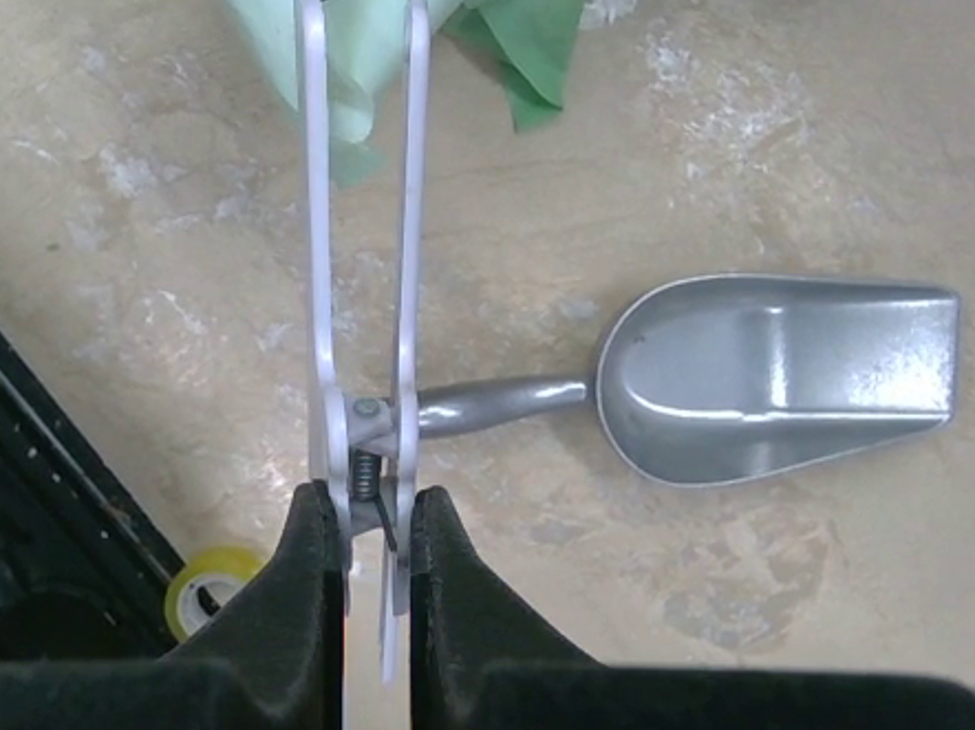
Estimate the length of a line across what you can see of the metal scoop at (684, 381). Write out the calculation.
Physical span ≈ 17.7 cm
Edge pixels: (490, 381), (956, 381)
Span in the image = 956 - 490 = 466 px
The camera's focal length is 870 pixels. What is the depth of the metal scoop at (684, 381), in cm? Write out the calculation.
Depth = focal length × physical span / span in the image = 870 × 17.7 / 466 = 33.0 cm
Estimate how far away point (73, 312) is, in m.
0.369
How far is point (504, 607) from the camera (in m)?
0.091
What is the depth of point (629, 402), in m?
0.363
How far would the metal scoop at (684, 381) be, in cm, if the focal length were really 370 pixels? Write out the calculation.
Depth = focal length × physical span / span in the image = 370 × 17.7 / 466 = 14.1 cm
